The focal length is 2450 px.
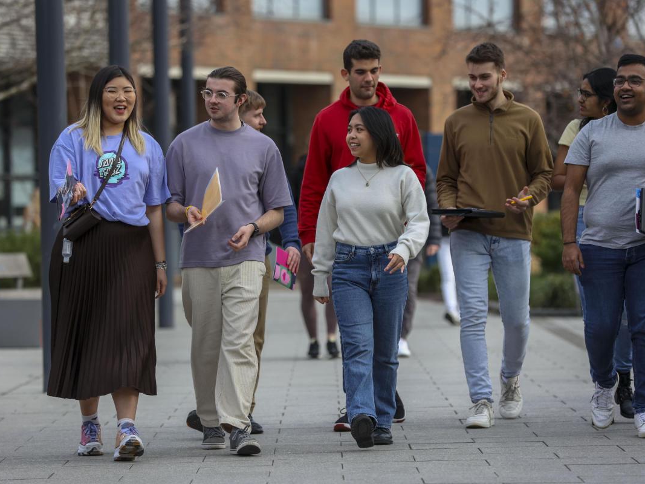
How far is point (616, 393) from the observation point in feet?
47.5

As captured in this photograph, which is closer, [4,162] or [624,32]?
[624,32]

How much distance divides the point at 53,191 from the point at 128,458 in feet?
4.62

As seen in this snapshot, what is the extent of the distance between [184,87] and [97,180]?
20756mm

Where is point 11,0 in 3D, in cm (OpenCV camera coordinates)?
(-428, -333, 3372)

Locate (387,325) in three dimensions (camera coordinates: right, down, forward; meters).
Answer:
(0.33, 0.43, 12.59)

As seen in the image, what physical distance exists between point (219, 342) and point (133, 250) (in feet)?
2.45

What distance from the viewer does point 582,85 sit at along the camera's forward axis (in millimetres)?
14377

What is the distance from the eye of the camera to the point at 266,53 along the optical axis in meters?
66.7

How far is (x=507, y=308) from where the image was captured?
45.8 ft

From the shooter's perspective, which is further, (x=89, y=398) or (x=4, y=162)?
(x=4, y=162)

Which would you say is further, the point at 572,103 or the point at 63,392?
the point at 572,103

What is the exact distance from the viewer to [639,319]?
1281 cm

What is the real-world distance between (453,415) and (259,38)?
52363mm

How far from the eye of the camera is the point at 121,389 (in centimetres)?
1217

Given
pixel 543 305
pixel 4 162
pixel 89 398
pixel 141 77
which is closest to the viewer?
pixel 89 398

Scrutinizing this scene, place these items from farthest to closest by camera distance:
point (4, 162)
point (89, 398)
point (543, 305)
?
1. point (4, 162)
2. point (543, 305)
3. point (89, 398)

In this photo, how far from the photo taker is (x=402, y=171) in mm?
12596

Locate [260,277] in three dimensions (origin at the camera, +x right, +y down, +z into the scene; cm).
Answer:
(-32, 18, 1269)

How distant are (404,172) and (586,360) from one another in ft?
27.2

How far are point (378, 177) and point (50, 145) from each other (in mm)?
5809

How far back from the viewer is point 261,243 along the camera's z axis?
12.7 meters

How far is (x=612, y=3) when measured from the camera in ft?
107
